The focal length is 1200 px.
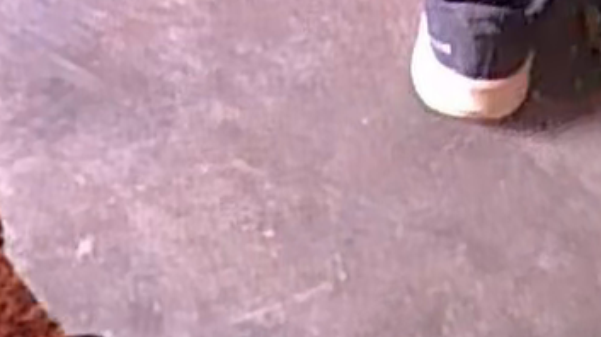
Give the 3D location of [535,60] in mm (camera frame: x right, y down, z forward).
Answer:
(158, -72, 797)

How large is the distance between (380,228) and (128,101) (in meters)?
0.20

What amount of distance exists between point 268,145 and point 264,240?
0.07 metres

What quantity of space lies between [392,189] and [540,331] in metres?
0.14

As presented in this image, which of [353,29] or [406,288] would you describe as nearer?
[406,288]

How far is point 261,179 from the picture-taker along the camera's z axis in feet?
2.73

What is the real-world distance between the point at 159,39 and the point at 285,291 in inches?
8.61

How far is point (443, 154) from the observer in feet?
2.73

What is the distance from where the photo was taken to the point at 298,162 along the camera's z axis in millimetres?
837

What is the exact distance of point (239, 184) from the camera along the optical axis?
2.731 ft

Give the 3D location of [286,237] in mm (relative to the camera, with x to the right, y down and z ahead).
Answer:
(-9, 46, 812)

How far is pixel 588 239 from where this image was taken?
0.79m

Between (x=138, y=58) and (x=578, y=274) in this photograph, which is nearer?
(x=578, y=274)

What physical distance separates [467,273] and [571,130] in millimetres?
129

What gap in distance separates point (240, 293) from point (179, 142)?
0.401ft

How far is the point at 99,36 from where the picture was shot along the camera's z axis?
89.1 centimetres

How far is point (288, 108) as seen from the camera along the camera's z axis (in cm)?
85.6

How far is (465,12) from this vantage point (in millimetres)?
788

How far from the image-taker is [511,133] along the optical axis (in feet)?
2.74

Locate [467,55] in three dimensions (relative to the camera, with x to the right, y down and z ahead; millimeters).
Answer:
(112, -76, 804)

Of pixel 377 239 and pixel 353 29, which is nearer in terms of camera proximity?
pixel 377 239
